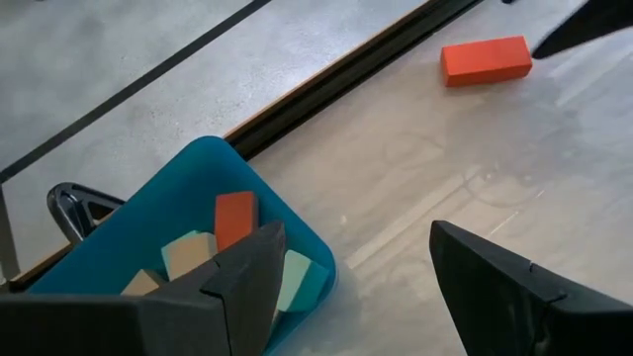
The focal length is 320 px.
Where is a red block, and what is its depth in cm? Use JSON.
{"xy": [234, 218], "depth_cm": 23.2}
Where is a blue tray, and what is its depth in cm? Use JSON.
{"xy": [148, 214], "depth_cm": 20.9}
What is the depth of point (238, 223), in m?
0.230
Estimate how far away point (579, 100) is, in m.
0.234
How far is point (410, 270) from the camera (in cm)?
21.5
